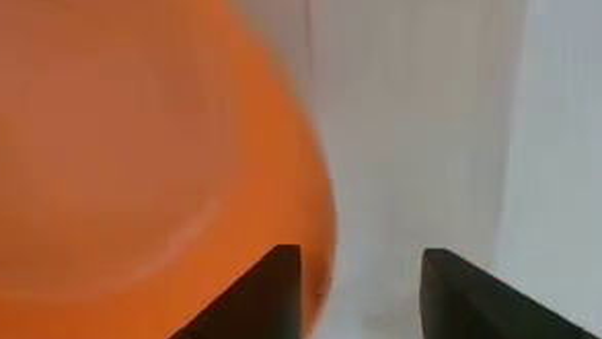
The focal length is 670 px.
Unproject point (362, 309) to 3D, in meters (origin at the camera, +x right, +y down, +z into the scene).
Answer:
(0.016, 0.036, 0.172)

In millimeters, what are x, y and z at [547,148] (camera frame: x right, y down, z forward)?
(56, -5, 151)

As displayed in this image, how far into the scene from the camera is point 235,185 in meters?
0.140

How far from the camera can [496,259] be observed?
0.167 m

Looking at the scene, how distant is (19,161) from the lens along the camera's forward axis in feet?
0.454

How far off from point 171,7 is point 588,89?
0.090m

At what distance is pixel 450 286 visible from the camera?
0.292 feet

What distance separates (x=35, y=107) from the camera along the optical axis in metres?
0.132

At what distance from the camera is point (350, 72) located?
13.8 cm

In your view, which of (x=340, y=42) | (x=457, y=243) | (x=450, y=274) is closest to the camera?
(x=450, y=274)

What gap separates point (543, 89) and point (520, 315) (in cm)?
7.7

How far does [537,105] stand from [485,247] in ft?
0.128

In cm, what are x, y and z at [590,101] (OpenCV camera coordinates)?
(6.4, -1.5, 14.5)

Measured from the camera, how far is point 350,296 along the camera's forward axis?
6.68 inches

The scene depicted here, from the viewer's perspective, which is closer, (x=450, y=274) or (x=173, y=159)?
(x=450, y=274)

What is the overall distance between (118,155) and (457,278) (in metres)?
0.077

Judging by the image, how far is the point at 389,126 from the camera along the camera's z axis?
0.145 metres

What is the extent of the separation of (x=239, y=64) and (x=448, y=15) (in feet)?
0.141

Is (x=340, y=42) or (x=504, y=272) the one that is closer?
(x=340, y=42)

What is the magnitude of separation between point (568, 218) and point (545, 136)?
0.025 meters

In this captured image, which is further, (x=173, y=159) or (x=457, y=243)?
(x=457, y=243)

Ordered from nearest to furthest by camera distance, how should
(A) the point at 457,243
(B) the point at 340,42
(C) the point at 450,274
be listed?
1. (C) the point at 450,274
2. (B) the point at 340,42
3. (A) the point at 457,243

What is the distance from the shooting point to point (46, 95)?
0.431 ft
